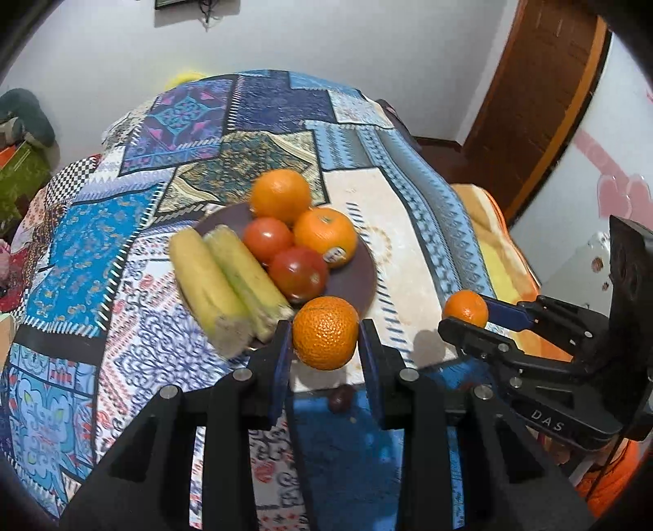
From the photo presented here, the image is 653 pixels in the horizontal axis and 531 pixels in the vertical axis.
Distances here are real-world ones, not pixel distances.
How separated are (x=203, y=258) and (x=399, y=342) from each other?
7.09 inches

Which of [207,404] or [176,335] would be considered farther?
[176,335]

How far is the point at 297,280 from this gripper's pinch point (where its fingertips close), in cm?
7.3

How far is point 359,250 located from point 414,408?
215 mm

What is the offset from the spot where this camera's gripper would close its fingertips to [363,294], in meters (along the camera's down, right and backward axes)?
(-0.007, 0.033, -0.096)

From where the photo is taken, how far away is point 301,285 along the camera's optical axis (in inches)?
7.78

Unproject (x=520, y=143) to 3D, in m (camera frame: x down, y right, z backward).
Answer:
(-0.893, 1.435, -1.293)

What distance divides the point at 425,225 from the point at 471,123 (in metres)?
2.141

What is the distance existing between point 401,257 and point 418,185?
0.127 metres

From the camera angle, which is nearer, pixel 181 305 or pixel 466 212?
pixel 181 305

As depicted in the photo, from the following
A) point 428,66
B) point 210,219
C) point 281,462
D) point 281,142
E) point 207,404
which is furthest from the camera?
point 428,66

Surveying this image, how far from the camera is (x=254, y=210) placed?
24.5cm

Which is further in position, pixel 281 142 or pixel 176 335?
pixel 281 142

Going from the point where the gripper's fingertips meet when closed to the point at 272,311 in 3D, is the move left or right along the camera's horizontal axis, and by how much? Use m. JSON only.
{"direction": "left", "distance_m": 0.037}

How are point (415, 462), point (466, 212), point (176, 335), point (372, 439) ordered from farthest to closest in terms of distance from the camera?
point (466, 212) > point (176, 335) > point (372, 439) > point (415, 462)

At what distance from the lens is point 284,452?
136 millimetres

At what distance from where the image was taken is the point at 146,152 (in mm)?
333

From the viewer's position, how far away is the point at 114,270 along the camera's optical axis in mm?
197

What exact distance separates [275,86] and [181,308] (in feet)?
1.723

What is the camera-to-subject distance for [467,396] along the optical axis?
0.066 metres

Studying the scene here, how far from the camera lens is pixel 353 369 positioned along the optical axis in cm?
19.3

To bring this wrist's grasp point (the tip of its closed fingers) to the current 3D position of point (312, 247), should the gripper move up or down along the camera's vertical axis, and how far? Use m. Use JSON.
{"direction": "up", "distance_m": 0.050}

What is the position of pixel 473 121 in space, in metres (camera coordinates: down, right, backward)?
(-1.233, 1.265, -1.643)

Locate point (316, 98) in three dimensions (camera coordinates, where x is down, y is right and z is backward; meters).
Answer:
(-0.358, -0.025, -0.461)

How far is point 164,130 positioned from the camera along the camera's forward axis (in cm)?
35.5

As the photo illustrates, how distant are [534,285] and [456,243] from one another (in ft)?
0.518

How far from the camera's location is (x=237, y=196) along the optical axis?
0.304 metres
